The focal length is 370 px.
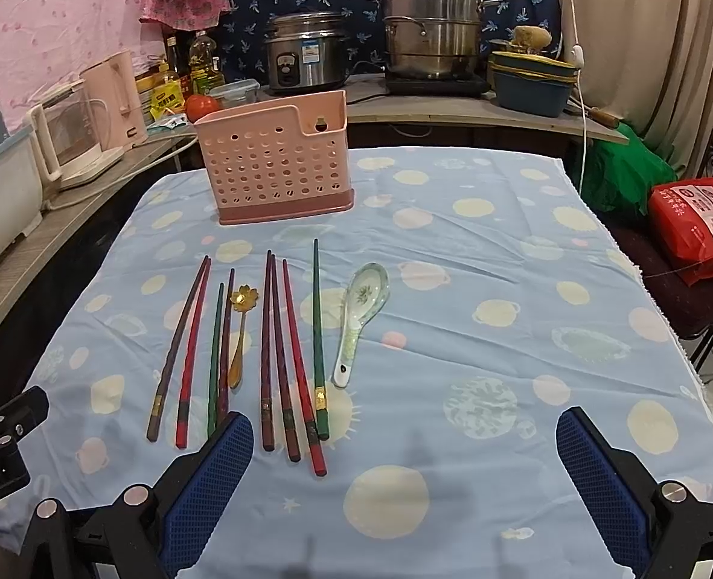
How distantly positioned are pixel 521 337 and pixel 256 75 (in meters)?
1.437

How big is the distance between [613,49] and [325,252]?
47.40 inches

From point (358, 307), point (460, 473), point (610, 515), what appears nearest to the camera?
point (610, 515)

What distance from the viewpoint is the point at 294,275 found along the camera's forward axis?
1.247 ft

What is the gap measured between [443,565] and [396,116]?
0.795 m

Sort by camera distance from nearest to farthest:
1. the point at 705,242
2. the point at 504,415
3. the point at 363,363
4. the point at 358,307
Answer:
the point at 504,415
the point at 363,363
the point at 358,307
the point at 705,242

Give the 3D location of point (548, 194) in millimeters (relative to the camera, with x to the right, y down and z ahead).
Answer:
(272, -141, 477)

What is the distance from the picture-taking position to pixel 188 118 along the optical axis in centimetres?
87.6

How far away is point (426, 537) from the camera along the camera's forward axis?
0.178 m

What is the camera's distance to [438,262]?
0.370m

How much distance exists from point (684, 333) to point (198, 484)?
1.078 metres

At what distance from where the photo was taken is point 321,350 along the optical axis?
0.296 meters

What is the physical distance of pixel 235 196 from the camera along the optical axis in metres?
0.464

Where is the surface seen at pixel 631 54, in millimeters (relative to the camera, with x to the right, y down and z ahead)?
(861, -807, 797)

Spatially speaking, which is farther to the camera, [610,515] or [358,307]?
[358,307]

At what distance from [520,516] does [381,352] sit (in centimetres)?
16.1

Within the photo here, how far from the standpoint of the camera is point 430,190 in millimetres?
497

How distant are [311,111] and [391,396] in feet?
1.213

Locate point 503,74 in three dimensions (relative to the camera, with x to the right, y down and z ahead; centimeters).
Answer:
(33.3, -52.5, 74.2)

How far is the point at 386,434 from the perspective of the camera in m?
0.235

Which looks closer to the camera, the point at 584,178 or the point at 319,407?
the point at 319,407

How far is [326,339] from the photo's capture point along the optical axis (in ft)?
1.008

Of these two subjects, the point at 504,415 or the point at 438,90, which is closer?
the point at 504,415
